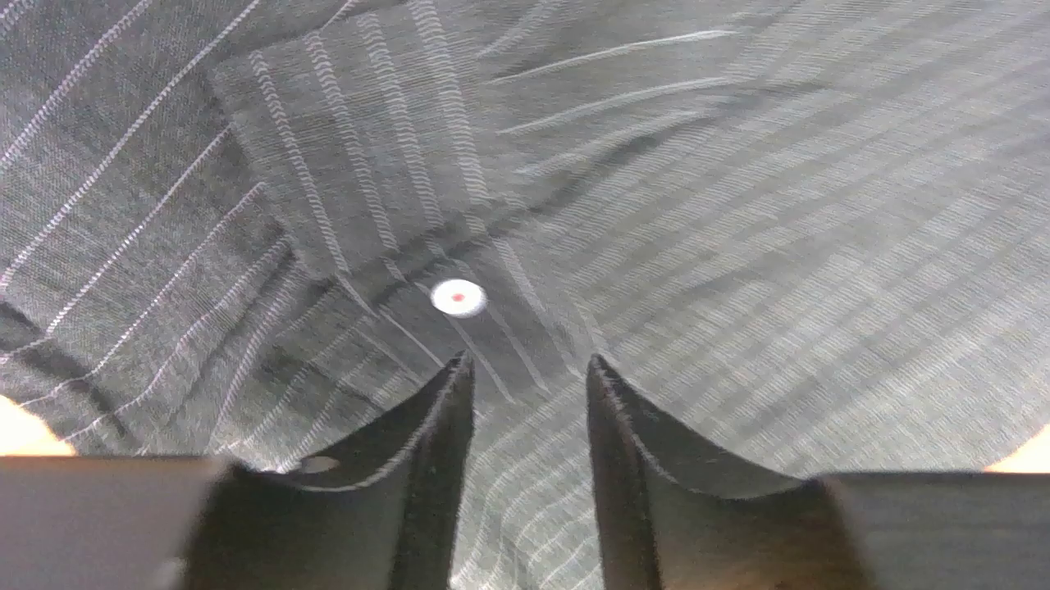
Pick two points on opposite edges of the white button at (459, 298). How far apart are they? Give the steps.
True size ≈ 1.5 cm
Endpoints: (431, 298), (486, 298)
Size in pixels = 486 − 431 = 55 px
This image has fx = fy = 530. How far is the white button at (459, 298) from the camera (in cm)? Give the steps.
Distance from the camera = focal length × true size / size in pixels = 530 × 1.5 / 55 = 14.5 cm
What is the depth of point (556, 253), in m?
0.153
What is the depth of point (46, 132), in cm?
12.2
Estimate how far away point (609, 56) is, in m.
0.128
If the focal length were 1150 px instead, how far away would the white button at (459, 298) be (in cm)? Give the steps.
Distance from the camera = focal length × true size / size in pixels = 1150 × 1.5 / 55 = 31.4 cm
